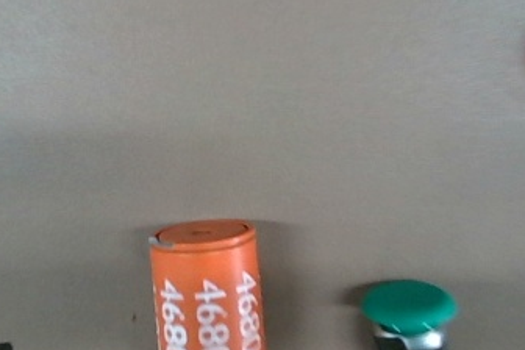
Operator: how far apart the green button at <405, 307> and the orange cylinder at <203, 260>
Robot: From the green button at <405, 307> to the orange cylinder at <203, 260> it is 8.7 centimetres.
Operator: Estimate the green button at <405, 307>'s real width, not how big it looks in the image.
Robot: Edge to edge, the green button at <405, 307> spans 3.9 centimetres.
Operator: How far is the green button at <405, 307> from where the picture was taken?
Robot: The green button at <405, 307> appears at a camera distance of 25.1 centimetres.
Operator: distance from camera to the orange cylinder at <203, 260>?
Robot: The camera sees the orange cylinder at <203, 260> at a depth of 24.2 centimetres.
